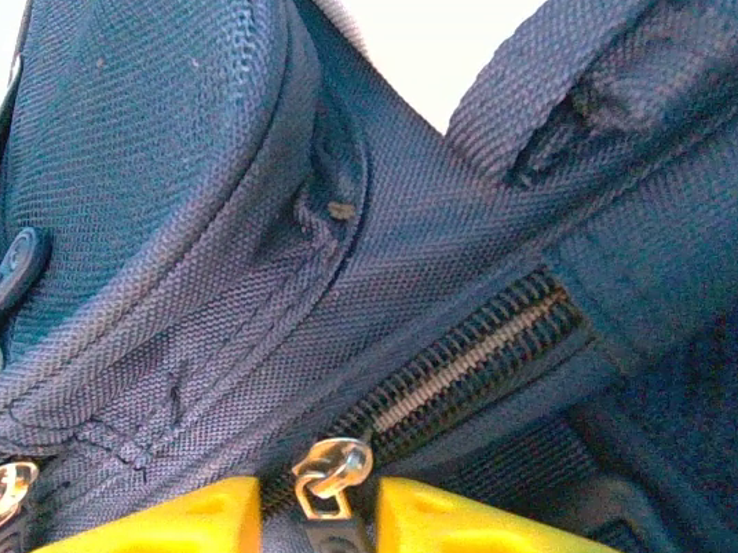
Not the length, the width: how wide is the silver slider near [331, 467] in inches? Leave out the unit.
0.5
